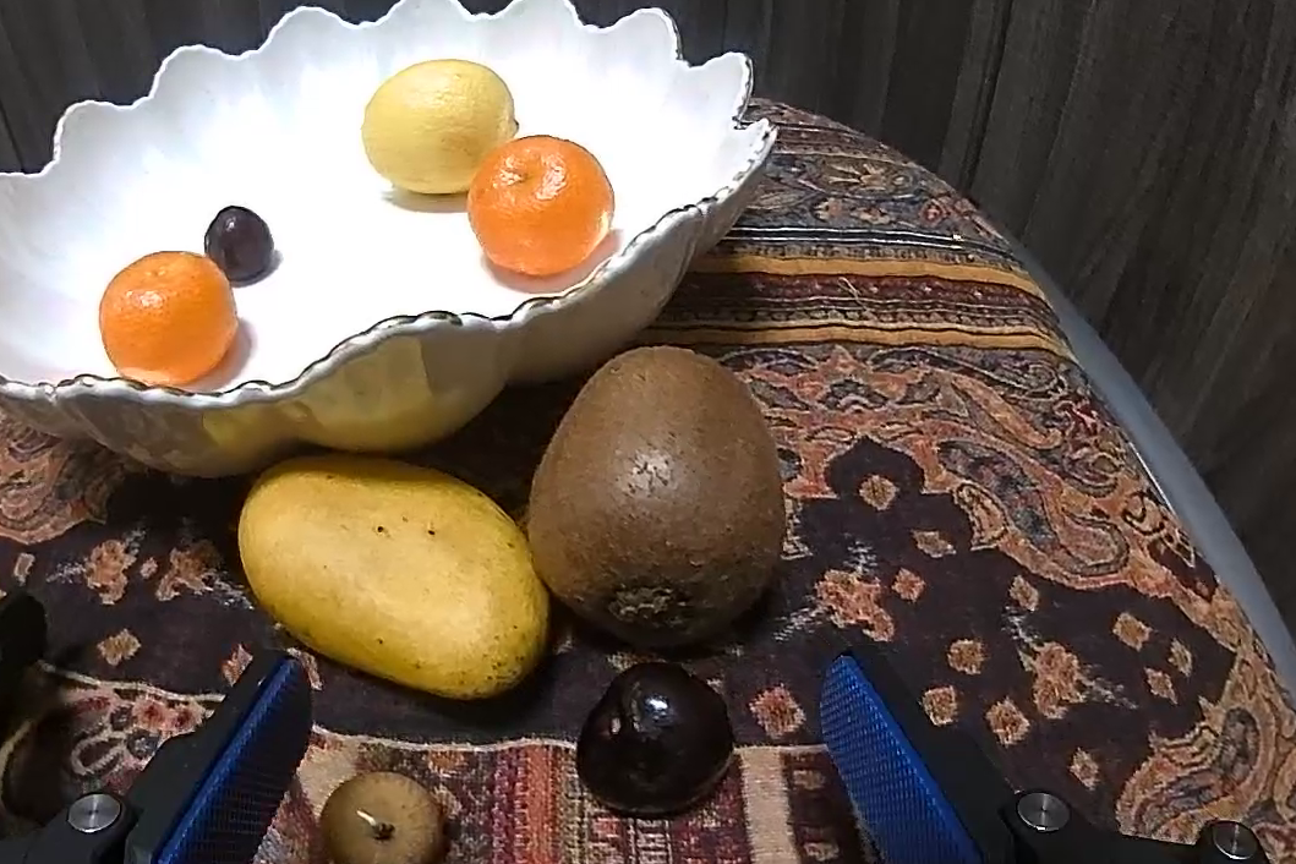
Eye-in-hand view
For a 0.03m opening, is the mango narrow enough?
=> No
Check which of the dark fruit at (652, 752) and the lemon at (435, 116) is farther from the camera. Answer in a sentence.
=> The lemon is the farther one.
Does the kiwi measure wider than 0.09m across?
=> No
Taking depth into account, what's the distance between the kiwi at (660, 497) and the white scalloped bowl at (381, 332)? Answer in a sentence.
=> I get 0.06m.
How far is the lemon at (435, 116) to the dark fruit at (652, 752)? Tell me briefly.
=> About 0.22m.
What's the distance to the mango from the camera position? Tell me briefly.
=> About 0.14m.
